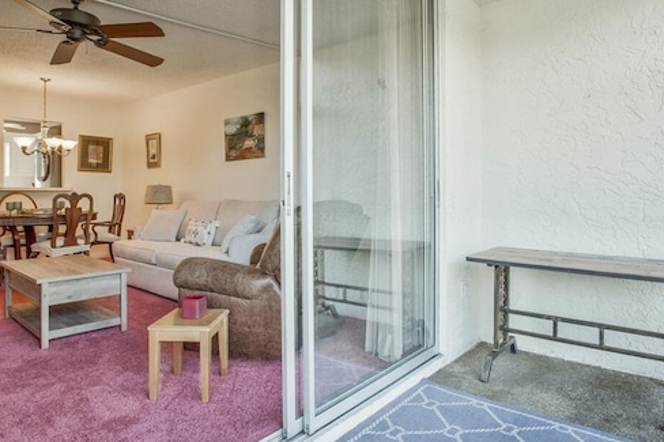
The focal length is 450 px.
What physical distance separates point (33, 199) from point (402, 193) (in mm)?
6025

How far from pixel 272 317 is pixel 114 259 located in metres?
3.40

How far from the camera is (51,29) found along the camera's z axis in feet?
13.2

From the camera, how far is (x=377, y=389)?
2299mm

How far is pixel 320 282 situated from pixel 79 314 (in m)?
2.58

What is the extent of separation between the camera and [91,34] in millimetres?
3272

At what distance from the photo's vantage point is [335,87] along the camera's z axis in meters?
2.10

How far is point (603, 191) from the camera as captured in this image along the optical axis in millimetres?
2623

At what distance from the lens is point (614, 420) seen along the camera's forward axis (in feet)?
6.72

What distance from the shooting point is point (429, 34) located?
8.87 feet

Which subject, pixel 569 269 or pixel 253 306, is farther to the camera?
pixel 253 306

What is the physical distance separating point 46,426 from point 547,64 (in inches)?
133

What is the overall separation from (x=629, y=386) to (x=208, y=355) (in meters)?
2.28

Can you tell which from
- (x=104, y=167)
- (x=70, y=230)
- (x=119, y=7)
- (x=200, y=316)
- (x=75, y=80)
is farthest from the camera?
(x=104, y=167)

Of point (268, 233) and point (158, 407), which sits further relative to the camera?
point (268, 233)

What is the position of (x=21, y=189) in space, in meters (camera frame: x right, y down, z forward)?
(-4.17, -0.43, 6.35)

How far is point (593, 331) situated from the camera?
8.84ft

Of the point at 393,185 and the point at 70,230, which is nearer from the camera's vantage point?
the point at 393,185

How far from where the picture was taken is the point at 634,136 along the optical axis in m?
2.50

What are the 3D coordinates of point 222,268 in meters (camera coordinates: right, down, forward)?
(-0.66, 0.29, 2.79)

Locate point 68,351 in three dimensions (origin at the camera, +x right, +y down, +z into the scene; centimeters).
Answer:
(-171, 85, 307)

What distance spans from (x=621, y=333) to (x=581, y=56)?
1713 millimetres

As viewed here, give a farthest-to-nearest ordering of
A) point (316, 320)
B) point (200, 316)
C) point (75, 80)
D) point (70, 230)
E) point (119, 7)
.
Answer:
point (75, 80) → point (70, 230) → point (119, 7) → point (200, 316) → point (316, 320)
